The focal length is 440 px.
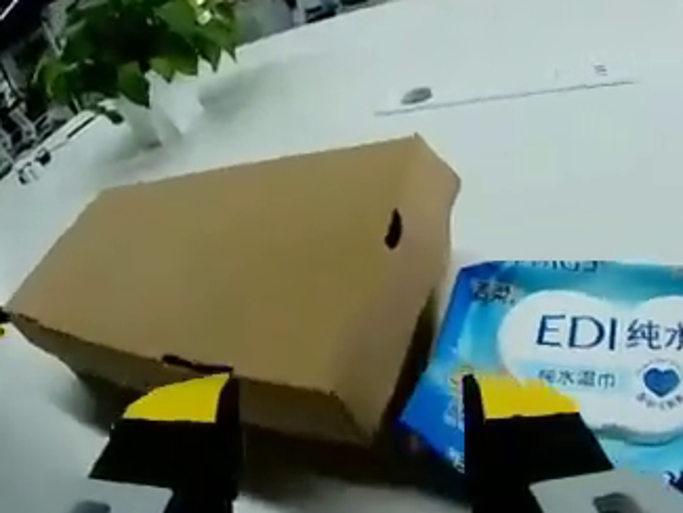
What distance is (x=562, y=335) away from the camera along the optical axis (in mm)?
176

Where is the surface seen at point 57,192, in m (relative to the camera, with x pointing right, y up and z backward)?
(-0.599, 0.113, -0.791)

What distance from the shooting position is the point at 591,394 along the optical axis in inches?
5.93

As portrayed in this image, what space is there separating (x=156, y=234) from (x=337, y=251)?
125 millimetres

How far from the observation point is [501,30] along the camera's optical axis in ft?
1.806

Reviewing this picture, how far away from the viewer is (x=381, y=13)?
848 mm

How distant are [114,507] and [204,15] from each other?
71.7cm

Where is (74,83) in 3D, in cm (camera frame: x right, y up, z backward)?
(-43.1, 25.9, -57.4)

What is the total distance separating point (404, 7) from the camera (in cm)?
83.6

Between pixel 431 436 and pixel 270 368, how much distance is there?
0.226 feet

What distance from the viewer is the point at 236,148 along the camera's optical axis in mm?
564

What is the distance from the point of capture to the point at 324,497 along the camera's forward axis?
0.654 feet

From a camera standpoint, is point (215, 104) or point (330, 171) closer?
point (330, 171)

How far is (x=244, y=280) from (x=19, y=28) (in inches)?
263.65

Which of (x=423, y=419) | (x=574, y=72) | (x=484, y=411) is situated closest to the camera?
(x=484, y=411)

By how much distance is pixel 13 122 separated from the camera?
14.260 ft

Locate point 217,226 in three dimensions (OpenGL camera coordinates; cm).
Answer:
(-6.6, 1.5, -22.9)

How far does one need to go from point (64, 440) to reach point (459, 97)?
49.8cm

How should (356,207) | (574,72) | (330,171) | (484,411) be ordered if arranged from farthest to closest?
1. (574,72)
2. (330,171)
3. (356,207)
4. (484,411)

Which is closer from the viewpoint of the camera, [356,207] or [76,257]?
[356,207]

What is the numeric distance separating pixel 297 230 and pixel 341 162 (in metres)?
0.047

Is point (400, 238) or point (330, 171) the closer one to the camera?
point (400, 238)

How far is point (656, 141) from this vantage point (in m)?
0.278
